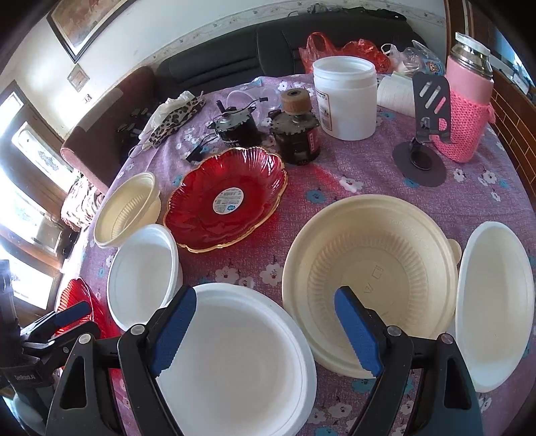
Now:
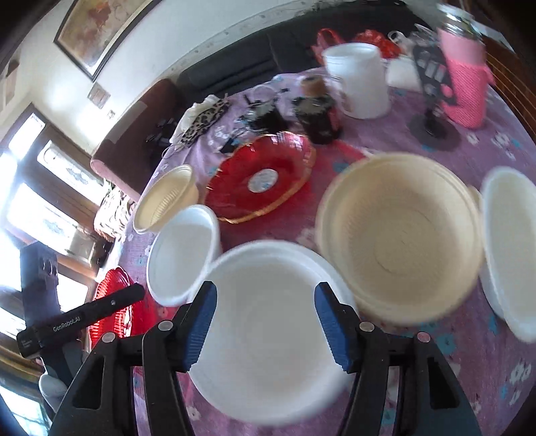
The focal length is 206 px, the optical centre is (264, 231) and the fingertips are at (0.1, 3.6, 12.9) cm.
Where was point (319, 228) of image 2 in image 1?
[284, 267]
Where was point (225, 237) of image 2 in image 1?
[185, 263]
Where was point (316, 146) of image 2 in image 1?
[289, 167]
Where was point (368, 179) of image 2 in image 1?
[343, 219]
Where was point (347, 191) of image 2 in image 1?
[319, 229]
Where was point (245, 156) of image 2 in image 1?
[212, 170]
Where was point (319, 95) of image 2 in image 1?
[301, 113]
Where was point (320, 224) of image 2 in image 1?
[286, 264]
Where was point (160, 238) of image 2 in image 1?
[120, 254]
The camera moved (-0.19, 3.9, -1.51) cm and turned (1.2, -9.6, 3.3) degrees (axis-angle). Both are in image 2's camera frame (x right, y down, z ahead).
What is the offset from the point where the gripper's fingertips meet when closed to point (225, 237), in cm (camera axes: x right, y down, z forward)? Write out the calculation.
Same point in image 1: (185, 263)
Lens distortion: small
Without the rotation = (185, 263) rotated by (-1.2, 9.6, -3.3) degrees = (224, 269)
Shift in y = 269 − 237 = 32 px
Pixels from centre = 269 − 231 = 38 px
Depth = (focal length × move down − pixels from centre × move ahead) ÷ shift = (206 × 3.9 − 38 × (-1.51)) ÷ 32 = (803.4 − (-57.38)) ÷ 32 = 860.78 ÷ 32 = 26.9 cm
Right of the camera = (x − centre x) × depth ÷ focal length = (225 − 264) × 26.9 ÷ 206 = -5.1 cm
Down from the camera = (y − centre y) × depth ÷ focal length = (237 − 231) × 26.9 ÷ 206 = 0.8 cm
Offset = (right, down, depth) − fingertips = (-5.1, 0.8, 26.9) − (0.1, 3.6, 12.9) = (-5.2, -2.8, 14.0) cm
Between the fingers? no
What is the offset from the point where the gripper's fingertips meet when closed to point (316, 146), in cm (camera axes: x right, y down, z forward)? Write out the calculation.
Same point in image 1: (289, 167)
Lens distortion: too large to triangulate
Depth by eye ≈ 27.0 cm
Right of the camera ≈ 7.3 cm
Down from the camera ≈ -12.2 cm
Offset = (right, down, depth) − fingertips = (7.3, -12.2, 27.0) − (0.1, 3.6, 12.9) = (7.2, -15.8, 14.1) cm
Between the fingers? no
